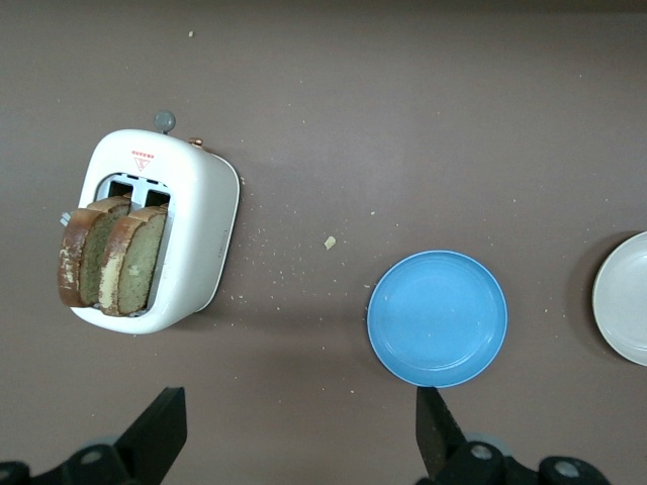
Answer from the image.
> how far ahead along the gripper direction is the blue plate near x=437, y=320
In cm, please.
40.1 cm.
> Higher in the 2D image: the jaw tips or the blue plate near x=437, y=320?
The blue plate near x=437, y=320.
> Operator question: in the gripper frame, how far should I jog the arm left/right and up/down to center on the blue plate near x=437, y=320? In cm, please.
Right by 17.1 cm; down by 8.2 cm.
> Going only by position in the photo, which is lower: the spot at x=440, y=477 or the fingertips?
The spot at x=440, y=477.
